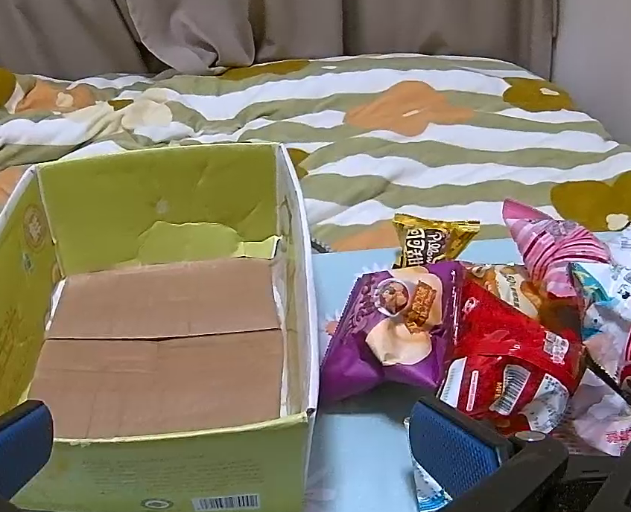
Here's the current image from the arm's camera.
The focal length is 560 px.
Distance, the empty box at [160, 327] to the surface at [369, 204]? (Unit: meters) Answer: About 0.538 m.
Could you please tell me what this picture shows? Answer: It shows an open green cardboard box beside a pile of colourful snack packets, with a patterned bedspread behind them and parts of a gripper at the bottom edge.
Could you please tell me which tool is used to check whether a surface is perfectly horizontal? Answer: A spirit level is used to check whether a surface is horizontal.
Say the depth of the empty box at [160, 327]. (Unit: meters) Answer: About 0.487 m.
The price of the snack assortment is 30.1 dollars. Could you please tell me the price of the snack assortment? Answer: The snack assortment costs 30.1 dollars.
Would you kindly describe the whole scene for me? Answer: An open green box with a plain brown cardboard bottom is on the left, and a pile of shiny packets in purple, red, pink and other colours is on the right, on a light blue surface. Behind them is a bedspread with green and white wavy stripes and flowers, with a greyish curtain at the back. Dark gripper fingers with blue pads reach in from the bottom of the view.
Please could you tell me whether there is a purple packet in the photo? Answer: Yes, there is a purple packet in the photo.
